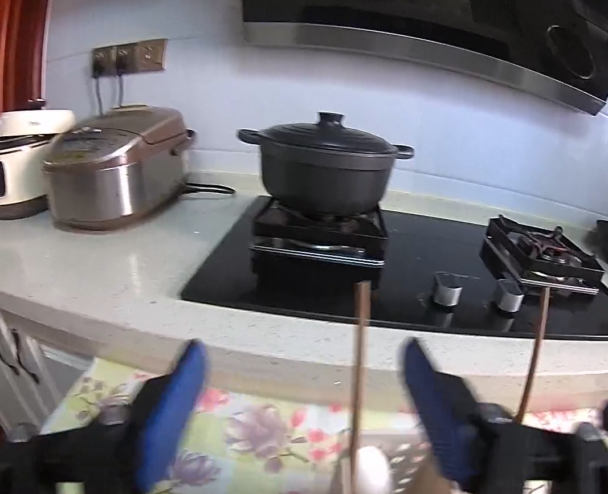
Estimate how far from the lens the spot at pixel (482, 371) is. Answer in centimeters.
33.7 cm

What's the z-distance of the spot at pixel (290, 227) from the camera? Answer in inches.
21.3 in

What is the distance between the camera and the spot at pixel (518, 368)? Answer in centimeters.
33.9 cm

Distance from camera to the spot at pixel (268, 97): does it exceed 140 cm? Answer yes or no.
No

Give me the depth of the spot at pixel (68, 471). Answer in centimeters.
5.8 cm

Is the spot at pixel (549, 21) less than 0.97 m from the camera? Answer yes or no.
Yes

